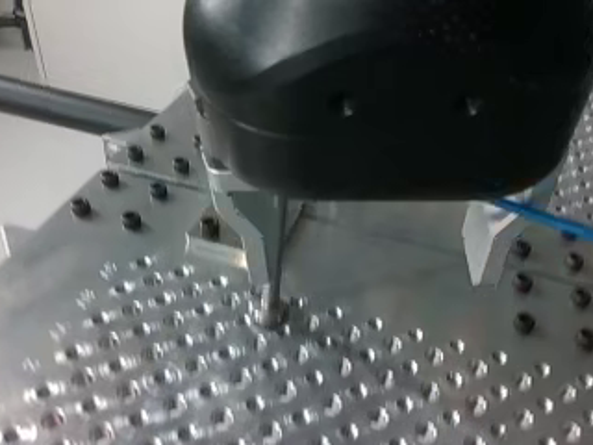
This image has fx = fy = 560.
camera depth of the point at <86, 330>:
257 mm
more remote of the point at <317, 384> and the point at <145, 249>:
the point at <145, 249>
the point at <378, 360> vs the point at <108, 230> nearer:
the point at <378, 360>
